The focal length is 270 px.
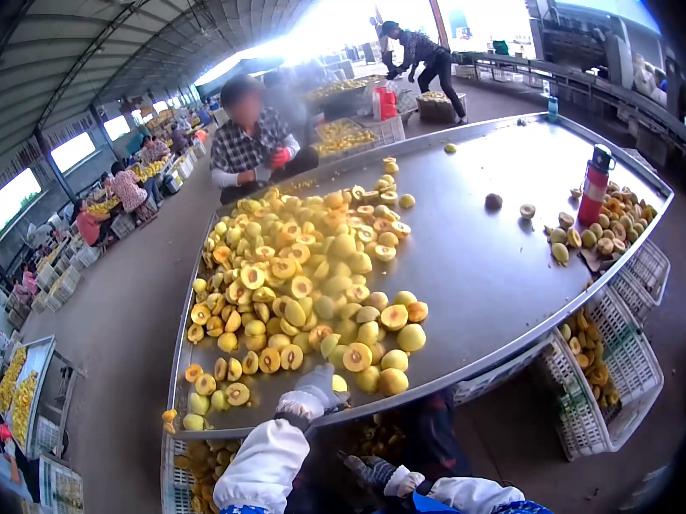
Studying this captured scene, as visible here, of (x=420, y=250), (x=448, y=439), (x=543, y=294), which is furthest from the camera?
(x=420, y=250)

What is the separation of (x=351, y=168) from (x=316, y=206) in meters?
0.387

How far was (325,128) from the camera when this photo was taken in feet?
7.624

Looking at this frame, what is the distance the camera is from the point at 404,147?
126.0 cm

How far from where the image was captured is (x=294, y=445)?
12.46 inches

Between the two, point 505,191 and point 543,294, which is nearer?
point 543,294

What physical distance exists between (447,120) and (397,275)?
247.4 cm

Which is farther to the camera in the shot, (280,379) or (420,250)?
(420,250)

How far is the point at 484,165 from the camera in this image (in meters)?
1.009

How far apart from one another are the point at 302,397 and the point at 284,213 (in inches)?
27.73

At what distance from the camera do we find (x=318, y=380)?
1.517 feet

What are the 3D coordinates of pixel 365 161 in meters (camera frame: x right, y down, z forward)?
(0.116, -0.467, 1.241)

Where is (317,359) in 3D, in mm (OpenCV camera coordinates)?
(-60, 258, 625)

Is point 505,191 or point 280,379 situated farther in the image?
point 505,191

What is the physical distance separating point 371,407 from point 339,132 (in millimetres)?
2227

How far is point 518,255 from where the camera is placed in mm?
644

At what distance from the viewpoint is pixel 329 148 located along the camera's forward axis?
6.150 feet

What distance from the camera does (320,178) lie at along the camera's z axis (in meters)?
1.242

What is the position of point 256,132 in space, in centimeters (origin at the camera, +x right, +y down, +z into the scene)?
(-45.2, -66.5, 123.9)

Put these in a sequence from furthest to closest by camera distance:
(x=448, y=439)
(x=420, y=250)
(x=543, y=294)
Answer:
(x=420, y=250) > (x=543, y=294) > (x=448, y=439)

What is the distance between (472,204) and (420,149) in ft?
1.669

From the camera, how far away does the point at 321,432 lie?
62.5 cm

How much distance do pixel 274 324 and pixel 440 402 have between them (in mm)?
449
